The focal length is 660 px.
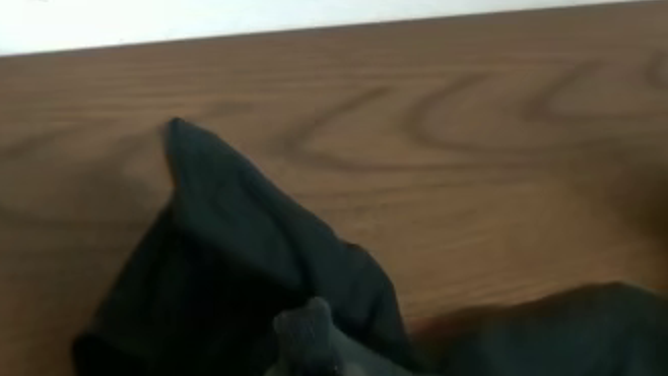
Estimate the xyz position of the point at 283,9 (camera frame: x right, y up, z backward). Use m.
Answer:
(-0.037, 0.130, -0.475)

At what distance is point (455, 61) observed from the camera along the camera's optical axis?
514mm

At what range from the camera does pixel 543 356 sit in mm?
370

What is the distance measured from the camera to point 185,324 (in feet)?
1.114

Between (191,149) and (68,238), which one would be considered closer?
(68,238)

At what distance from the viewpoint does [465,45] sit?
52.9 centimetres

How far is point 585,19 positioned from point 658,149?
5.74 inches

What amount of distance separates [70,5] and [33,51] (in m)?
0.044

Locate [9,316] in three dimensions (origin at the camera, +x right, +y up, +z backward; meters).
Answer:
(-0.162, -0.063, -0.326)

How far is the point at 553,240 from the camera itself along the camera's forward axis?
434 mm

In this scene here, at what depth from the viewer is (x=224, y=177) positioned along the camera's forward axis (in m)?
0.389

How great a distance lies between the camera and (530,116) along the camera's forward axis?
49.9cm

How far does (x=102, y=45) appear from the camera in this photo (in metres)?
0.440

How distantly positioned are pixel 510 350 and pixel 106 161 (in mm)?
256

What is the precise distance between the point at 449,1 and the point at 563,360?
11.70 inches

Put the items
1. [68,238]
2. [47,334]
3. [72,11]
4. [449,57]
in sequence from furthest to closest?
[449,57]
[72,11]
[68,238]
[47,334]

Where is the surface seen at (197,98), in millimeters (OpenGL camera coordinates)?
(-90, 59, -432)

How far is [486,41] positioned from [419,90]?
9.4cm

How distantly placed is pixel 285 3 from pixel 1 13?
0.187 m

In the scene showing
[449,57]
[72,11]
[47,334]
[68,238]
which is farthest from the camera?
[449,57]

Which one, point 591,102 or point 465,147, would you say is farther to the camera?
point 591,102

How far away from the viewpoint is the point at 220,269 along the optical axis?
35.9 cm

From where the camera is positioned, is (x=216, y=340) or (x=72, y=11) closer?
(x=216, y=340)
